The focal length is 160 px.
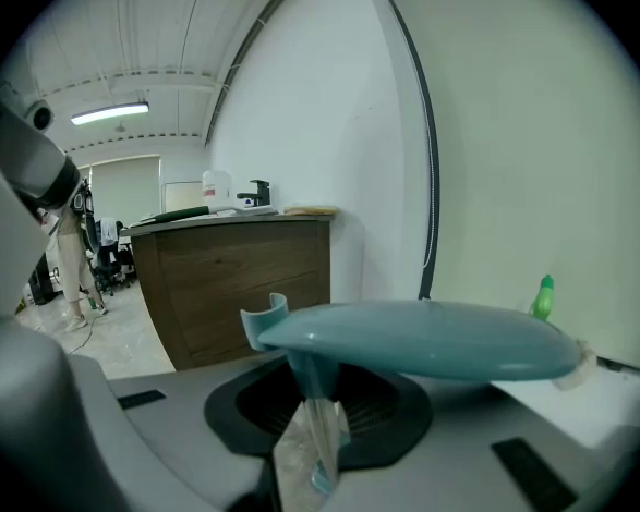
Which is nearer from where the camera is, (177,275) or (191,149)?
(177,275)

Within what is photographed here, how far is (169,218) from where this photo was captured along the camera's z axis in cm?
26.3

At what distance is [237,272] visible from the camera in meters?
0.337

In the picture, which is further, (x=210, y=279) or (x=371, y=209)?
(x=371, y=209)

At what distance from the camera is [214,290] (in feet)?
1.010

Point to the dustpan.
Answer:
(426, 339)

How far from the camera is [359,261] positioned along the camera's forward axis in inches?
16.76

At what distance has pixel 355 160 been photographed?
1.264ft

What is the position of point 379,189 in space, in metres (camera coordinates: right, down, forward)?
(0.137, -0.154, 0.350)

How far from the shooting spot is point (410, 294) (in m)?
0.451

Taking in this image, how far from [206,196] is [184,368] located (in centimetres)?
161.4

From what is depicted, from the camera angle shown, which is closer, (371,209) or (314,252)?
(371,209)

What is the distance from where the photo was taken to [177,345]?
0.260m

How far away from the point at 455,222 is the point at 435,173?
0.156 meters

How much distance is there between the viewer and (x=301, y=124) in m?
0.526

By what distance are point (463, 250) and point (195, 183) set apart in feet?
13.859

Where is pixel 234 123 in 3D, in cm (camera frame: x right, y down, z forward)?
(-81.3, -128.8, 123.6)

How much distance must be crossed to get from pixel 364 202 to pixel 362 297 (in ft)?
0.827
